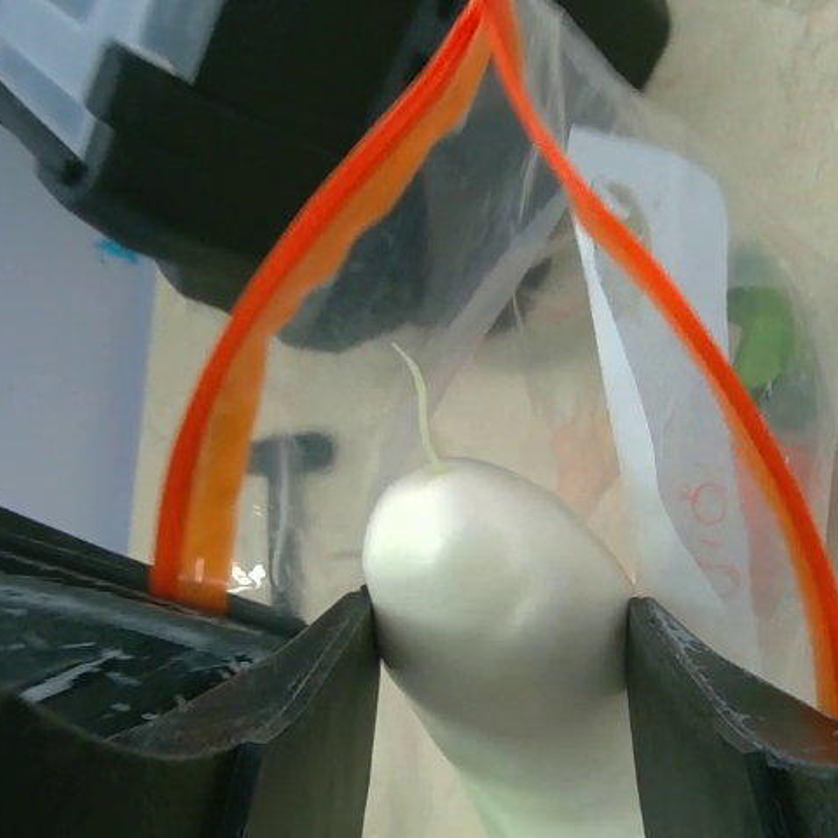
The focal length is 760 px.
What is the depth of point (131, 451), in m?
0.611
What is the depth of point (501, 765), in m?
0.140
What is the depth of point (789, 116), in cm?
30.7
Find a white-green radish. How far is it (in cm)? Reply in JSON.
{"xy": [501, 589], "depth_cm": 12.7}
